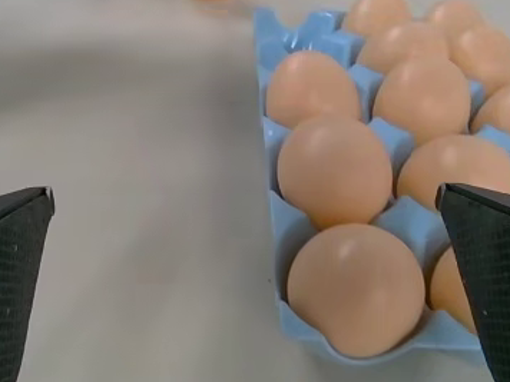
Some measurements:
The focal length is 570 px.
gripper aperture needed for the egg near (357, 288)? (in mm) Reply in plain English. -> A grasp on the egg near (357, 288) requires a jaw opening of about 41 millimeters.
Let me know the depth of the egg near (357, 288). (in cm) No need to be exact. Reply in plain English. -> Along the camera's viewing axis, the egg near (357, 288) is 18 centimeters out.
